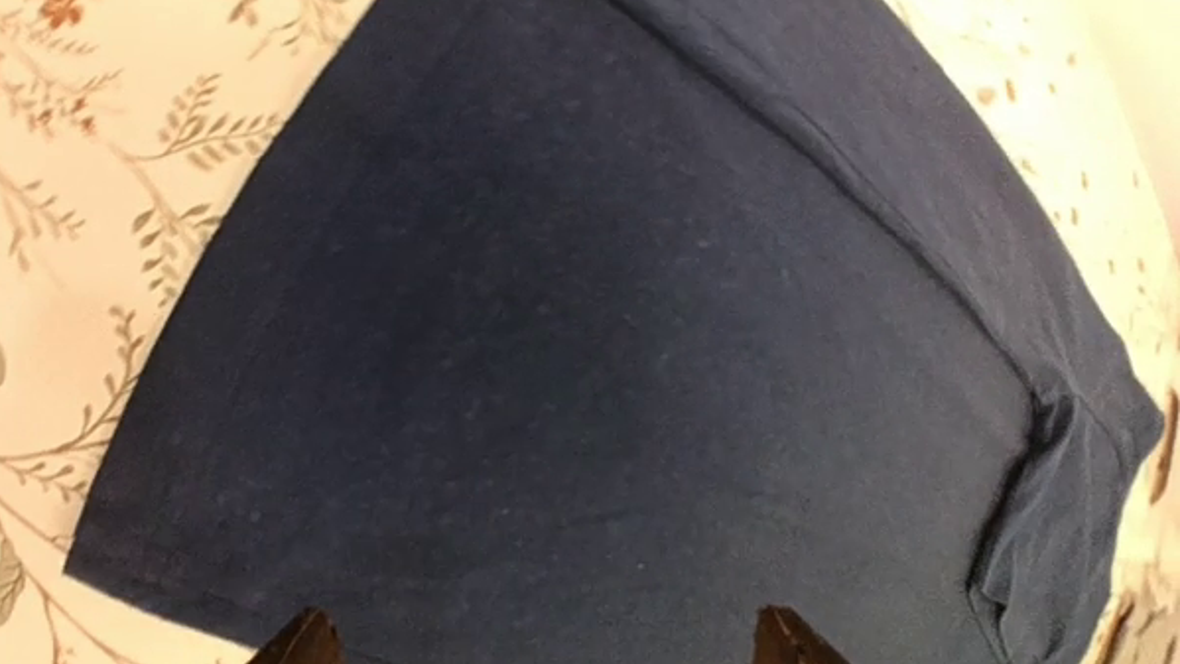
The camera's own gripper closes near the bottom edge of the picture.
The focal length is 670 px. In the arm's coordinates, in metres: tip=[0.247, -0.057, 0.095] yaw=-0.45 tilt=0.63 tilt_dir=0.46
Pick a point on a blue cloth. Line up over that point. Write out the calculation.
Blue cloth: pixel (631, 312)
Going straight down, the gripper lands at: (413, 506)
Offset right in the image ≈ 0.067 m
Offset up in the image ≈ 0.054 m
Image right, in the arm's axes = (cos(yaw), sin(yaw)) = (cos(-0.45), sin(-0.45)) = (0.900, -0.435)
Image up, in the arm's axes = (-sin(yaw), cos(yaw)) = (0.435, 0.900)
Move = offset right × image right + offset up × image up = 0.067 × (0.900, -0.435) + 0.054 × (0.435, 0.900) = (0.084, 0.019) m
Goal = tip + move = (0.247, -0.057) + (0.084, 0.019) = (0.331, -0.038) m
Length of the move = √(0.084² + 0.019²) = 0.086 m
Already lined up (within 0.02 m)? 0.086 ≥ 0.02, so no
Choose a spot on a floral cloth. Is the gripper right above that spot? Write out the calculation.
Floral cloth: pixel (140, 6)
Going straight down, the gripper lands at: (413, 506)
Offset right in the image ≈ -0.082 m
Offset up in the image ≈ 0.138 m
Image right, in the arm's axes = (cos(yaw), sin(yaw)) = (cos(-0.45), sin(-0.45)) = (0.900, -0.435)
Image up, in the arm's axes = (-sin(yaw), cos(yaw)) = (0.435, 0.900)
Move = offset right × image right + offset up × image up = -0.082 × (0.900, -0.435) + 0.138 × (0.435, 0.900) = (-0.014, 0.160) m
Goal = tip + move = (0.247, -0.057) + (-0.014, 0.160) = (0.233, 0.103) m
Length of the move = √((-0.014)² + 0.160²) = 0.161 m
Lined up (within 0.02 m)? 0.161 ≥ 0.02, so no
